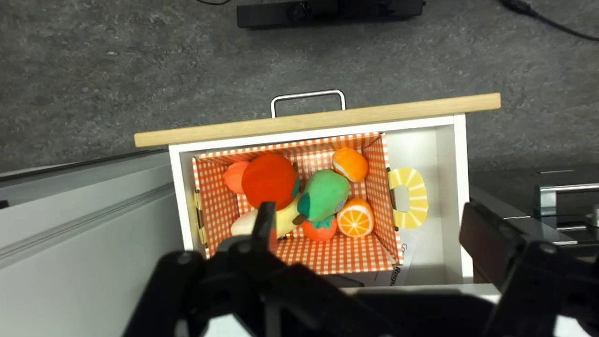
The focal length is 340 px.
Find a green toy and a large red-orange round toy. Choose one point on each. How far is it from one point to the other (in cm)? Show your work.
Green toy: pixel (323, 199), depth ≈ 48.3 cm
Large red-orange round toy: pixel (269, 173), depth ≈ 46.1 cm
Gap in the image plane ≈ 8.3 cm
Depth gap = 48.3 − 46.1 = 2.2 cm
Straight-line distance = √(gap in the image plane² + depth gap²) = √(8.3² + 2.2²) = 8.6 cm
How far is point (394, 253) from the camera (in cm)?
46.3
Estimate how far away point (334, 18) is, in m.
1.16
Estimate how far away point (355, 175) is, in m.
0.49
